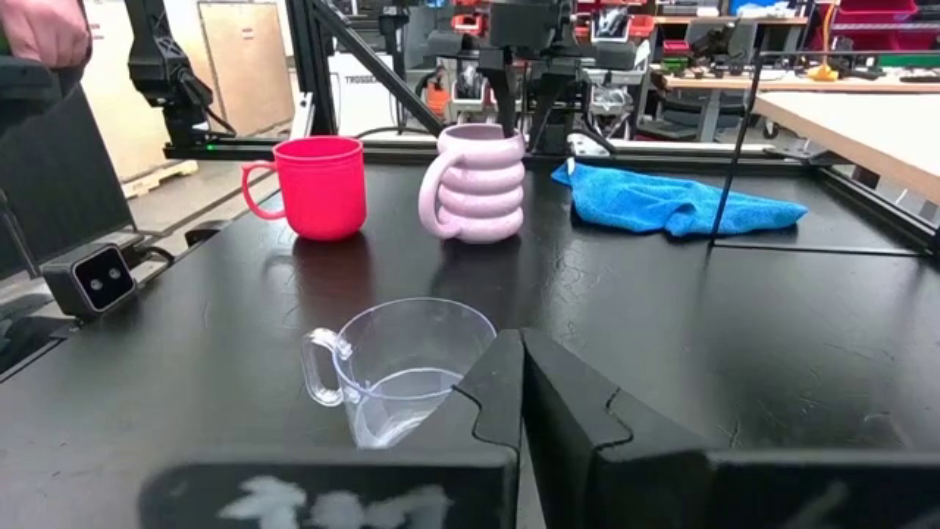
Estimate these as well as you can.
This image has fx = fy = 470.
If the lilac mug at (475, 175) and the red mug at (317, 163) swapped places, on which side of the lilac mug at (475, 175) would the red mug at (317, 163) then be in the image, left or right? right
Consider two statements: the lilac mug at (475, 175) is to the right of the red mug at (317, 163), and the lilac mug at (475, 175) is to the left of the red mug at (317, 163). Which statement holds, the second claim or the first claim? the first claim
